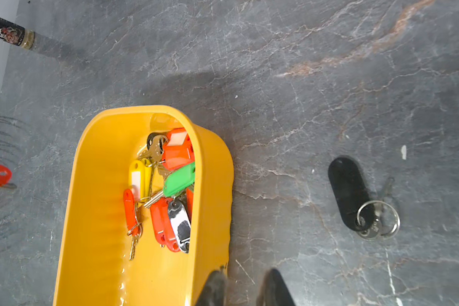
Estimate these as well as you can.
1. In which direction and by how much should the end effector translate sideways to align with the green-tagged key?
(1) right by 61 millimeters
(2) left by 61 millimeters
2
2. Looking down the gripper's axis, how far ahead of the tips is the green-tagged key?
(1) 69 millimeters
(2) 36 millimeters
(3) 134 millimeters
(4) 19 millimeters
3
